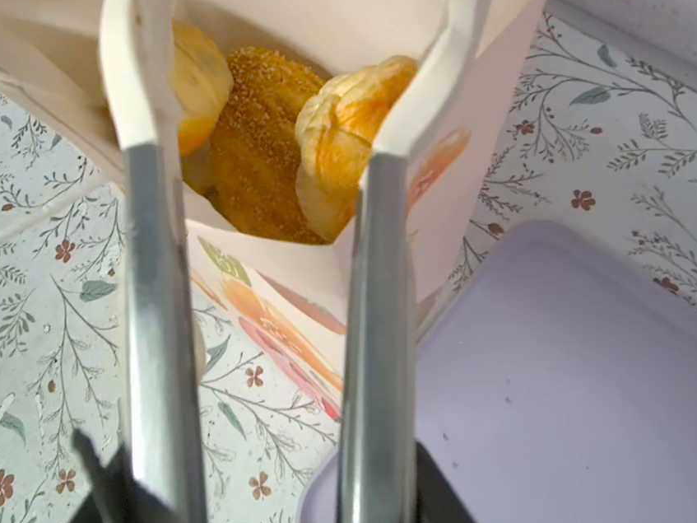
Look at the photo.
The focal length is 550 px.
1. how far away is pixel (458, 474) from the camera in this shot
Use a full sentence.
The range from the camera to pixel (458, 474) is 37.0 cm.
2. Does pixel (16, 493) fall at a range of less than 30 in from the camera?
yes
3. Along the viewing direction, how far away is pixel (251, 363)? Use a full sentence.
From the viewpoint of this photo, pixel (251, 363) is 40.6 cm away.
